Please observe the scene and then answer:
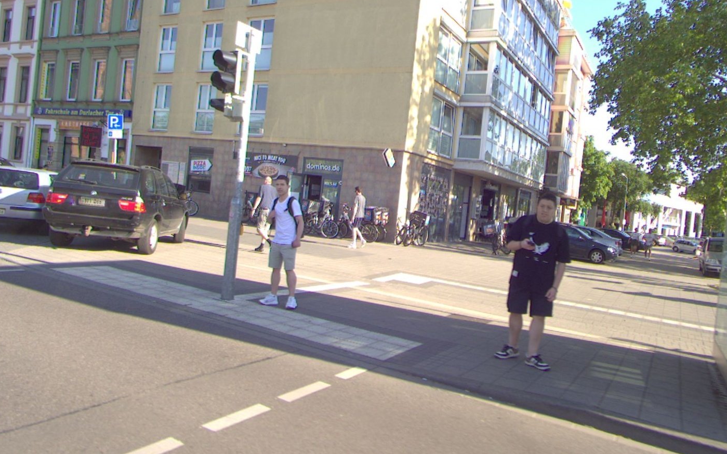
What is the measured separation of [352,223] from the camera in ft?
52.4

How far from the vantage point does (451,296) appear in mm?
9624

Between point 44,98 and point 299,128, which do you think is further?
point 44,98

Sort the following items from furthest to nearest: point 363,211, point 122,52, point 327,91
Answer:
point 122,52 > point 327,91 > point 363,211

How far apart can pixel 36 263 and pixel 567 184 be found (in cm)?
3559

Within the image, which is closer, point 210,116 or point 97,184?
point 97,184

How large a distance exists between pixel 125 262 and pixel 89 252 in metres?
1.19

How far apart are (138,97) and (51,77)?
9.24 meters

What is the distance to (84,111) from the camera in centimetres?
2857

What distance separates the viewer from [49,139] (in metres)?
30.6

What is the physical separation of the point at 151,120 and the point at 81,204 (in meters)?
17.1

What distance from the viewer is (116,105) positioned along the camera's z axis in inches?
1078

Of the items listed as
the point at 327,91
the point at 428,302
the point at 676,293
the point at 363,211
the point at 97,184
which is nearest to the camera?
the point at 428,302

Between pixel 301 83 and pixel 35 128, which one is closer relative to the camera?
pixel 301 83

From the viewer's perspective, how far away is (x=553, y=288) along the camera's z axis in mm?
4998

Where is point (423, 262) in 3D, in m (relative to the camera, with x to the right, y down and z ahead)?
(1.67, 0.94, 14.03)

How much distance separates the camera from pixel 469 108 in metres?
21.8

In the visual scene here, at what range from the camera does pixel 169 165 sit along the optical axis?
24941 mm

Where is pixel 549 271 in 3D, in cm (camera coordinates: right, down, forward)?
(186, 43, 500)

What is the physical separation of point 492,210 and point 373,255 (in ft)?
48.1

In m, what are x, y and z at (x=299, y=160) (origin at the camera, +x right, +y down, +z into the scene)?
(-2.53, -2.57, 20.91)

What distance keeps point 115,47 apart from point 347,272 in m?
22.5

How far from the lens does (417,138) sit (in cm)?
1890
